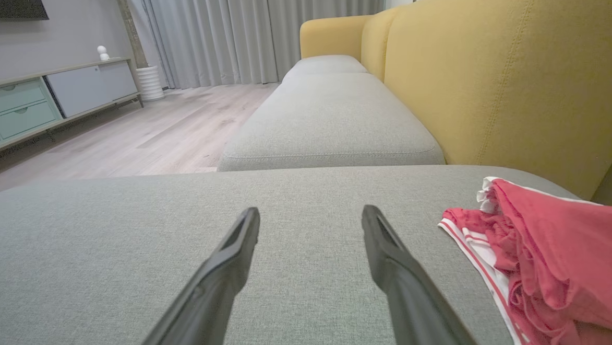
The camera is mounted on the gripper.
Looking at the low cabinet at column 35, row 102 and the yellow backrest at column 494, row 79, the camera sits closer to the yellow backrest.
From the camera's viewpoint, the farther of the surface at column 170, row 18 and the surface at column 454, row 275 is the surface at column 170, row 18.
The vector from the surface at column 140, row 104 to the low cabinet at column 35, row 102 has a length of 4 feet.
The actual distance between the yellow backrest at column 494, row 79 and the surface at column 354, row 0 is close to 11 feet.
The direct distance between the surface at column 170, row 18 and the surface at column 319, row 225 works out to 13 feet.
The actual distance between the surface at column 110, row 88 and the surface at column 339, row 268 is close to 10 feet.
